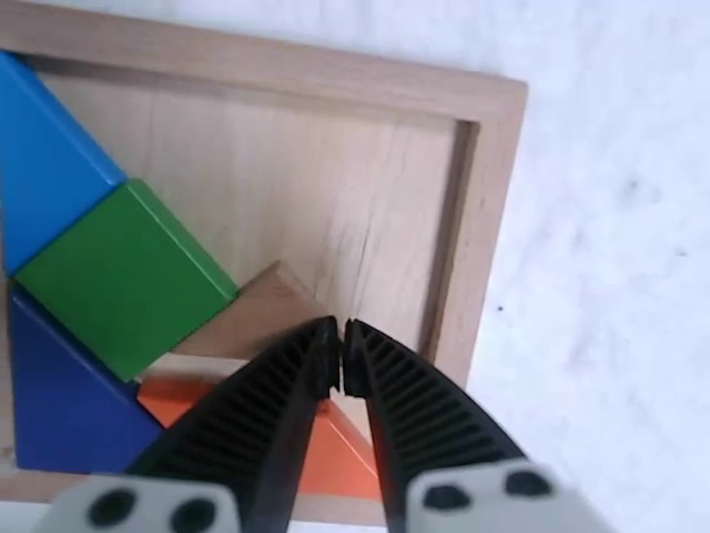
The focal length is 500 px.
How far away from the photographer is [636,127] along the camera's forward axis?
12.0cm

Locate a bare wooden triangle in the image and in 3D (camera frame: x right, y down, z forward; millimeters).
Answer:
(261, 305), at (-26, 9, 121)

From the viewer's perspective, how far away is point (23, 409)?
121 millimetres

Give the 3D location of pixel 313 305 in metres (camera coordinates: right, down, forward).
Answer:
(-0.014, 0.010, 0.124)

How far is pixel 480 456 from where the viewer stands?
8.3 cm

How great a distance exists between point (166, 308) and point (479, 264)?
7.4cm

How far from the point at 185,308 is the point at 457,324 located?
65mm

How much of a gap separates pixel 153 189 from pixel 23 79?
0.106 feet

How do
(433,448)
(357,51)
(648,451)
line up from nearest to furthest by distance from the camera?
(433,448) < (357,51) < (648,451)

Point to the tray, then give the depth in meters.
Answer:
(499, 222), 0.117 meters

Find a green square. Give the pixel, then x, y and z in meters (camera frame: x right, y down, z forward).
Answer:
(123, 279), at (-0.055, 0.003, 0.112)

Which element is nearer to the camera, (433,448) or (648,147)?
(433,448)

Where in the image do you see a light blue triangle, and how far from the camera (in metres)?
(44, 156), 0.105 metres

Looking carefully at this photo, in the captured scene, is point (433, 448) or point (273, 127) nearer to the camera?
point (433, 448)

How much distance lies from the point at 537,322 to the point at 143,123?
0.107 meters

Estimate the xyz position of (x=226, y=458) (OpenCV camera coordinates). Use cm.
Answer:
(-2.4, 3.2, 8.4)

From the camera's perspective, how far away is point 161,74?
0.361 ft

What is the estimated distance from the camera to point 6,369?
118mm

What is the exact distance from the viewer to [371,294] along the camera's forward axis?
0.126 metres

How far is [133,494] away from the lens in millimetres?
72

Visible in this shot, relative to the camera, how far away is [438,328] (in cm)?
12.6
